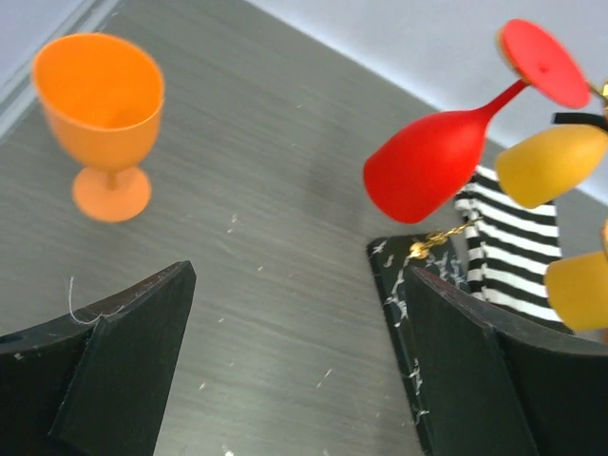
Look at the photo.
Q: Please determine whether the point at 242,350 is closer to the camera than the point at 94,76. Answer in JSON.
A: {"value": false}
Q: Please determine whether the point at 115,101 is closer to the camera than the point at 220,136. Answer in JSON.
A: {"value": true}
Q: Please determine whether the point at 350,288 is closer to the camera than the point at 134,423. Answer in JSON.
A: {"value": false}
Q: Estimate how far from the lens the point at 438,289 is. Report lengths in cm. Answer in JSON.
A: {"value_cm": 11.5}
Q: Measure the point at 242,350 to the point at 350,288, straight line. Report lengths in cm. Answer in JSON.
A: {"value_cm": 15.2}
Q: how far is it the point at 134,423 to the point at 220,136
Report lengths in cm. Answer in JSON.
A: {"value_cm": 41.9}
